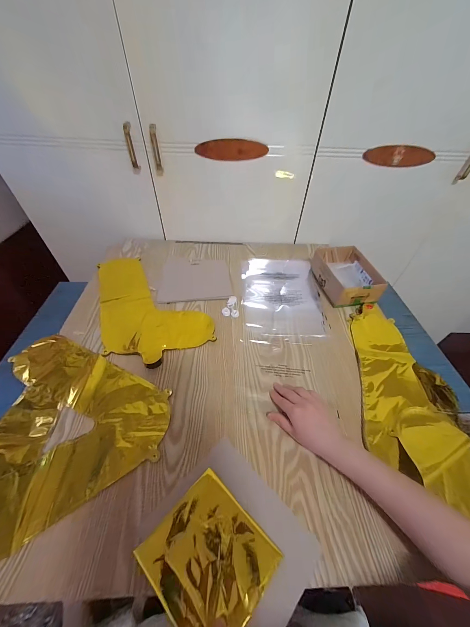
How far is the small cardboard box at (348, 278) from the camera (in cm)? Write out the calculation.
Opposite edges: (315, 279), (385, 280)
Real size ~ 19.5 cm
Apparent size = sqrt((385 - 315)**2 + (280 - 279)**2) = 70 px
Focal length ~ 230 px
Depth = focal length * real size / apparent size = 230 * 19.5 / 70 = 64.1 cm
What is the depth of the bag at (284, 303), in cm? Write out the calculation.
Opposite edges: (242, 302), (320, 302)
Real size ~ 21.2 cm
Apparent size = 320 - 242 = 78 px
Depth = focal length * real size / apparent size = 230 * 21.2 / 78 = 62.5 cm
